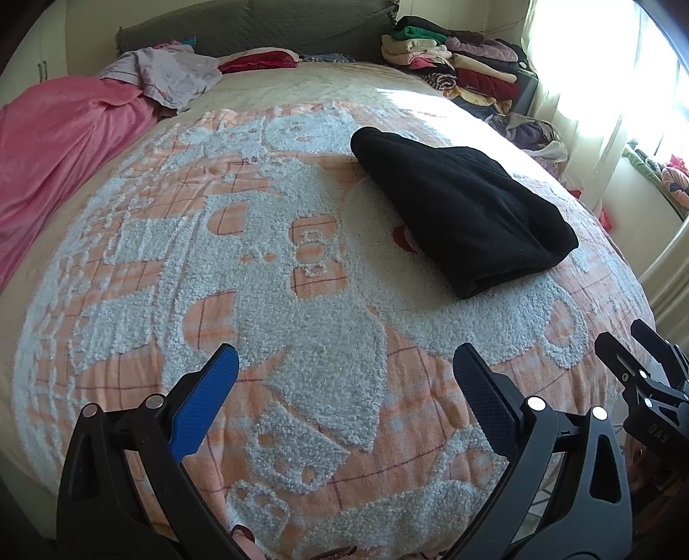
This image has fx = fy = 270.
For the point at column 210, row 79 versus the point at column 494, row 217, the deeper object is the point at column 210, row 79.
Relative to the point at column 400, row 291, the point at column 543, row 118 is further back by 39.2 in.
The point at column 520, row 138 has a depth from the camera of 44.6 in.
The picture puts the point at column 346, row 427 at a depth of 5.9 in.
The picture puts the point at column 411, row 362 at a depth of 7.1 in.
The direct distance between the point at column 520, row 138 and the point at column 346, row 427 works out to 65.8 in.
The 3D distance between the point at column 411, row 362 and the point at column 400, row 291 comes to 2.5 in.
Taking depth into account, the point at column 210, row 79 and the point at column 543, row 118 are 80.2 in apart.
